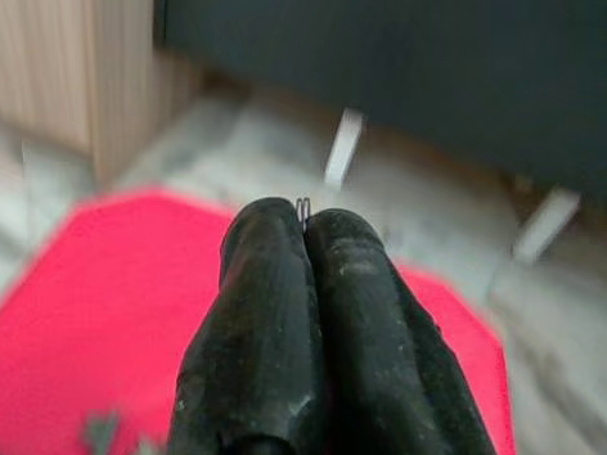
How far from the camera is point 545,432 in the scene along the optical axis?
784 millimetres

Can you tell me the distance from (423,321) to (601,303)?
3.461ft

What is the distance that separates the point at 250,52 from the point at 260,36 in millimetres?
32

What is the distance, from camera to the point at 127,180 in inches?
36.42

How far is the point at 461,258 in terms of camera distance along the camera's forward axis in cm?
97.6

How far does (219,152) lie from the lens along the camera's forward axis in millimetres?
1035

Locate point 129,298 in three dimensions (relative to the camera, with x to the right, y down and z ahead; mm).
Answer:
(-87, 36, 257)

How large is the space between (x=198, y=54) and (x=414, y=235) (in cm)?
50.6

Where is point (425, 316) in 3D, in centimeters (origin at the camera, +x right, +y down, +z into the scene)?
(1.5, 1.1, 6.6)

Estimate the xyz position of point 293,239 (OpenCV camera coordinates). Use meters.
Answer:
(-0.001, 0.002, 0.075)

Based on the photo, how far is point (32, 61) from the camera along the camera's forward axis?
2.441 feet

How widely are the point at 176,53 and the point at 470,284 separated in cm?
64.2

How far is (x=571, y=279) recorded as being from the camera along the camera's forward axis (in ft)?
3.288

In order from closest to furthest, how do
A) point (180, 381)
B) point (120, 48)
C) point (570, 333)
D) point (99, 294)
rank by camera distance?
point (180, 381), point (99, 294), point (120, 48), point (570, 333)

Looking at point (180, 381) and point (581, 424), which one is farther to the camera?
point (581, 424)

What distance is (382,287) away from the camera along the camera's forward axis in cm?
6.7

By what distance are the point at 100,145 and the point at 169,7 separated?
24.6cm

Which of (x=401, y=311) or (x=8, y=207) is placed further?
(x=8, y=207)

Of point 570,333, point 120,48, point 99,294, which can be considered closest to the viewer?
point 99,294

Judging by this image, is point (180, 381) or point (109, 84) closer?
point (180, 381)

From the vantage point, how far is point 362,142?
116.5 cm

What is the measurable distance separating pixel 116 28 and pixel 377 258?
77.4 centimetres

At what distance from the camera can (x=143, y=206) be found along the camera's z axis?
0.302m
